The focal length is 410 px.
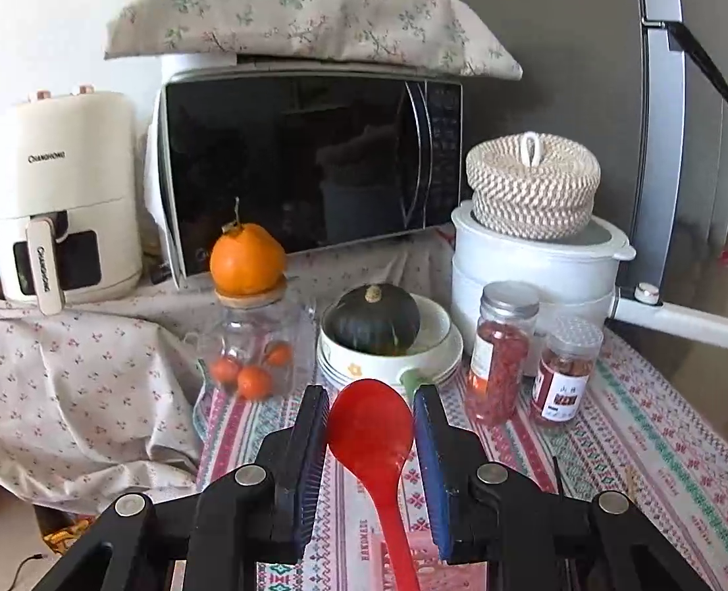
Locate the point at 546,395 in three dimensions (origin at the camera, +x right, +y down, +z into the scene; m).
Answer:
(0.184, 0.102, 0.371)

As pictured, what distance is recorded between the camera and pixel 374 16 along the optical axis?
1.463 feet

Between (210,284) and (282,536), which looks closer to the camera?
(282,536)

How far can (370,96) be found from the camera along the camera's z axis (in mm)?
508

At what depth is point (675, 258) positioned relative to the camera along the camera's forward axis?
1.790ft

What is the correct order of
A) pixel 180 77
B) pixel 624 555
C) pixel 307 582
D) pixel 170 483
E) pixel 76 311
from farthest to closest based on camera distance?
pixel 170 483 > pixel 76 311 > pixel 180 77 > pixel 307 582 > pixel 624 555

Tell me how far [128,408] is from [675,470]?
0.679m

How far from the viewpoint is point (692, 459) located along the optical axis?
12.15 inches

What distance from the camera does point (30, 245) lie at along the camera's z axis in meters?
0.344

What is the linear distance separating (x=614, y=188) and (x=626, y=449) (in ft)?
1.406

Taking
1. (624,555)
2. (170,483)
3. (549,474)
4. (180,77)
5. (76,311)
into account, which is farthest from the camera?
(170,483)

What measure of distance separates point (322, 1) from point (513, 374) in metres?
0.486

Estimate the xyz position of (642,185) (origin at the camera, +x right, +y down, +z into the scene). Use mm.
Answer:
(446, -178, 519)

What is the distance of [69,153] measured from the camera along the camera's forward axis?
0.381 meters

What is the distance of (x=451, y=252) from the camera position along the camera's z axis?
75.4 centimetres

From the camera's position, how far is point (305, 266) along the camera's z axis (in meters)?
0.582

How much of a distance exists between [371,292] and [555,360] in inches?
8.26

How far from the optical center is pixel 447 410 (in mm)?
434

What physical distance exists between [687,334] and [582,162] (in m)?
0.263

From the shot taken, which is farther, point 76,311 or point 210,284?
point 210,284

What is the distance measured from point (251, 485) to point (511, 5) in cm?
86.5

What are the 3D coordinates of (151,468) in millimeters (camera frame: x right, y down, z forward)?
(-315, 255, 497)

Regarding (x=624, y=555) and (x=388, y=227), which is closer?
(x=624, y=555)
